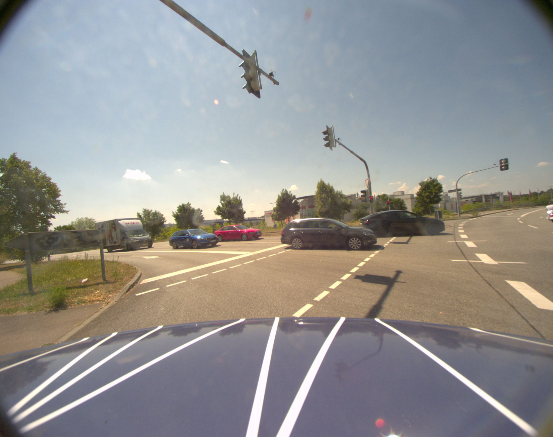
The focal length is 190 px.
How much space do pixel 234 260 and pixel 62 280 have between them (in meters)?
5.62

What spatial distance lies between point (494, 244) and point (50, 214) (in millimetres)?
30177

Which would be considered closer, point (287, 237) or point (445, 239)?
point (287, 237)

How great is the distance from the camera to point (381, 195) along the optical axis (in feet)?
153

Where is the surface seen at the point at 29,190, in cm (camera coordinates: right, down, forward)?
(-1834, -227, 1438)

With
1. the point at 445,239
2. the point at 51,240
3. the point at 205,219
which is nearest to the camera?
the point at 51,240

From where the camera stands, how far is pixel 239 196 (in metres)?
40.6

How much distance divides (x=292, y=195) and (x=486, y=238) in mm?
32218

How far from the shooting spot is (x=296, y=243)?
30.9 ft

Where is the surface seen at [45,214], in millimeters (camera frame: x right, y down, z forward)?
(-20302, -493, 16959)

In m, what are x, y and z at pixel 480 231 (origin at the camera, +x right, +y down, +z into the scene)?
(14.49, 0.75, 13.88)

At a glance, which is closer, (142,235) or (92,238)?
(92,238)

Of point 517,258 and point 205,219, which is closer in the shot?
point 517,258

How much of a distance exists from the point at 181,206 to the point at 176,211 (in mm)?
1611

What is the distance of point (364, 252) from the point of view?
8.75 meters

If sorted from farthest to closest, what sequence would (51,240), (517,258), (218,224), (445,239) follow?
(218,224)
(445,239)
(517,258)
(51,240)

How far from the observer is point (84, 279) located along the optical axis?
6.42m

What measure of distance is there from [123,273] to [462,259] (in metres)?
12.1

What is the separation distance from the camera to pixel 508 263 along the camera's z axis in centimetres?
595

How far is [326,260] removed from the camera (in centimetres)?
753

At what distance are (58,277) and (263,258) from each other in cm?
748

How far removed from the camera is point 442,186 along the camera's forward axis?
38.0m

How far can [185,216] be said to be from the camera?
45.6 metres
